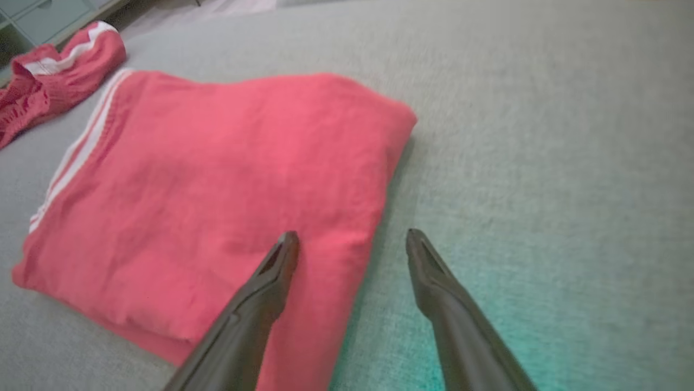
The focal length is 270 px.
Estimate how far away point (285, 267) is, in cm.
9.0
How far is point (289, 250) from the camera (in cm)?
9.7
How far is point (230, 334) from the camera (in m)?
0.065
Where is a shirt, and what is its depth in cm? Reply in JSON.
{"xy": [217, 179], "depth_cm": 11.2}
